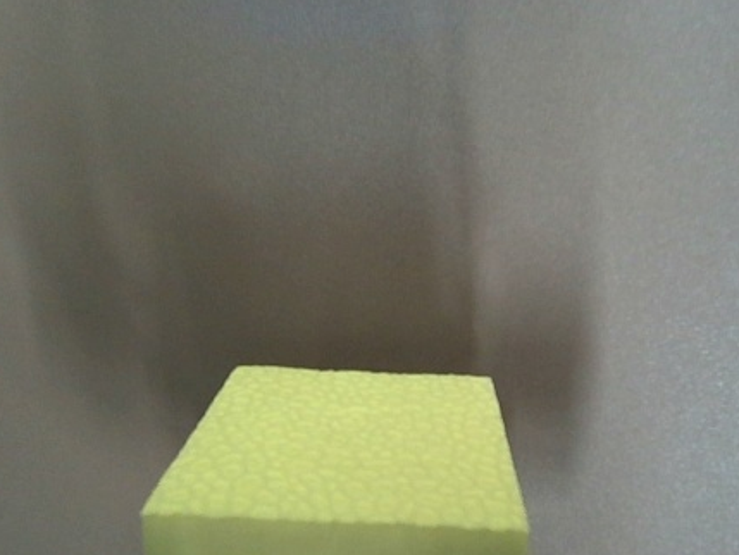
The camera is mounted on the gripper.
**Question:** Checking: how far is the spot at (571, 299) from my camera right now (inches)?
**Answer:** 6.1 in

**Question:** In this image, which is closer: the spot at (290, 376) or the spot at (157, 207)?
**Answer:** the spot at (290, 376)

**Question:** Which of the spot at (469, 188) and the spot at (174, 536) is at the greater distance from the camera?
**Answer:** the spot at (469, 188)

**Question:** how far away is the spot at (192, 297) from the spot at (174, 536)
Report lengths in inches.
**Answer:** 3.4 in

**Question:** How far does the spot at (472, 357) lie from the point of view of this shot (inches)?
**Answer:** 6.4 in

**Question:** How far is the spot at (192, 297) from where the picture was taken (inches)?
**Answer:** 7.1 in

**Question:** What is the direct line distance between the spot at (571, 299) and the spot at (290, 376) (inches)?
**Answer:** 2.7 in

